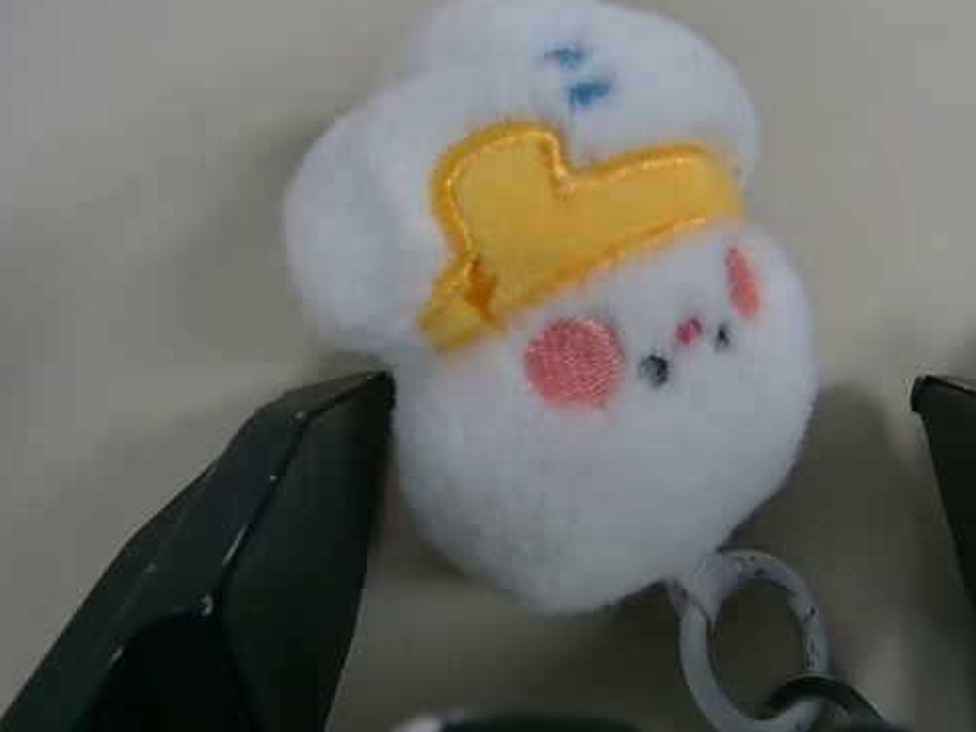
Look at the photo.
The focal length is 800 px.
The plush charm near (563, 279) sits 8.5 cm from the camera.
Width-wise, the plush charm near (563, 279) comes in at 4.5 cm.
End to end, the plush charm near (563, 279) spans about 7.5 cm.
